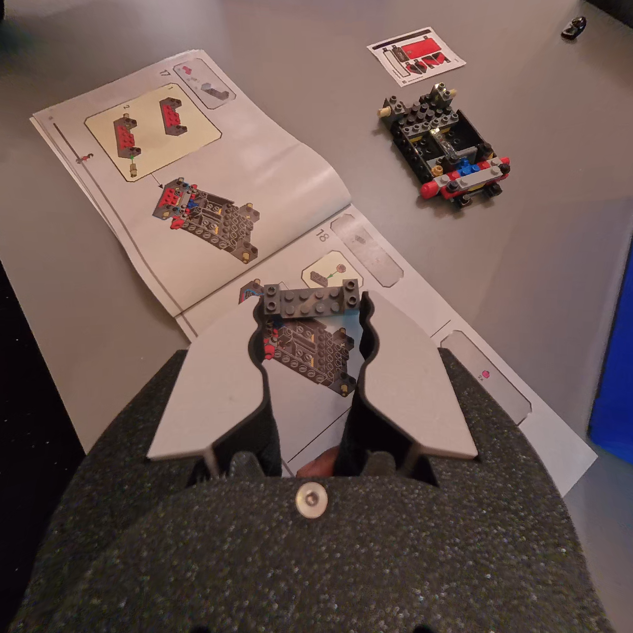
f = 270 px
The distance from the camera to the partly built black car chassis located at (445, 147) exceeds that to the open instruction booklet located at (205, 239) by 3.8 cm.
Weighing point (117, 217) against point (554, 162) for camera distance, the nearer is point (117, 217).
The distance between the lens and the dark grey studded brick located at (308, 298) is 14.4 cm.
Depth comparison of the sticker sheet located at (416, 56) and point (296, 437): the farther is the sticker sheet located at (416, 56).
